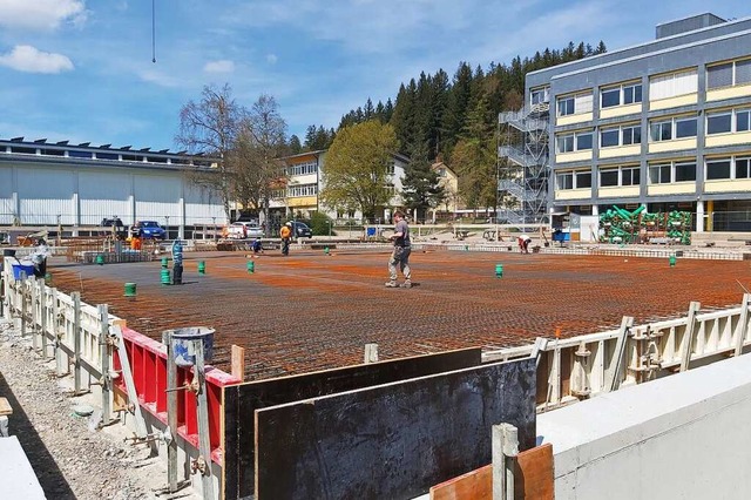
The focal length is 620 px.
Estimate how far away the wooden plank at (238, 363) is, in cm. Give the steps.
Opposite edges: (238, 345), (237, 380)
Actual span: about 23.9 cm
Span in the image = sqrt((238 - 237)^2 + (380 - 345)^2) = 35 px
Depth = focal length * actual span / span in the image = 620 * 23.9 / 35 = 423.4 cm
